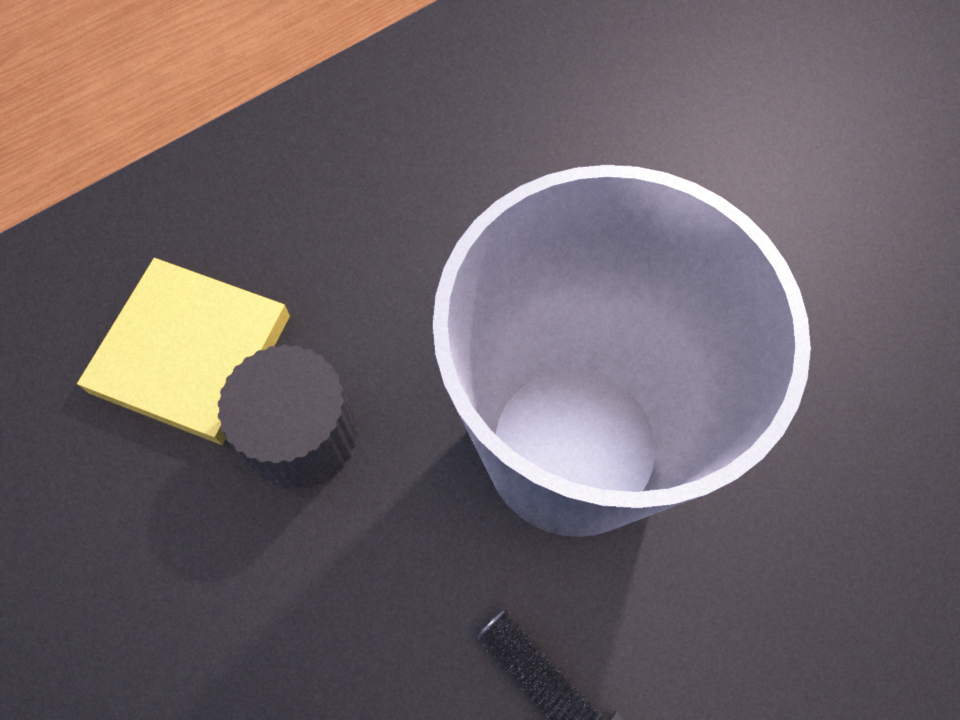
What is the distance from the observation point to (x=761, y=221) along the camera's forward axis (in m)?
0.288

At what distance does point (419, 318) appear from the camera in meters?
0.273

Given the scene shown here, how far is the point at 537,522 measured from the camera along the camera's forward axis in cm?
23.2

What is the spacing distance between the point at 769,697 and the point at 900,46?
24.4 cm

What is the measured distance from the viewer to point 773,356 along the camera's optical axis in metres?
0.180

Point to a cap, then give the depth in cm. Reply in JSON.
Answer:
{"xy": [288, 416], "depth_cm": 22.9}

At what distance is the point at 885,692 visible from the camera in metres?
0.230

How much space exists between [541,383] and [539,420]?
12mm

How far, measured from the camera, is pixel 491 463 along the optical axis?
0.182 meters

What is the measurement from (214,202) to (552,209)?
5.80 inches

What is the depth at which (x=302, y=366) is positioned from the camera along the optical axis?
23.5cm

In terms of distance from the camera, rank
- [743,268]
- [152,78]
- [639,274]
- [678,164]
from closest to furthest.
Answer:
1. [743,268]
2. [639,274]
3. [678,164]
4. [152,78]

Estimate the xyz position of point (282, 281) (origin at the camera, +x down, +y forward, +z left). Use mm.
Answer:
(-26, 278, 66)

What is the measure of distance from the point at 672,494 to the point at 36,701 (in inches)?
7.28

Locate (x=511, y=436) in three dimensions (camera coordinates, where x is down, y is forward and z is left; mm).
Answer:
(23, 254, -10)

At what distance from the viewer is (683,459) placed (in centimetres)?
22.1

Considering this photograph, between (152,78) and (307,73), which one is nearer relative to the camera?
(307,73)

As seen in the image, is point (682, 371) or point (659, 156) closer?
point (682, 371)
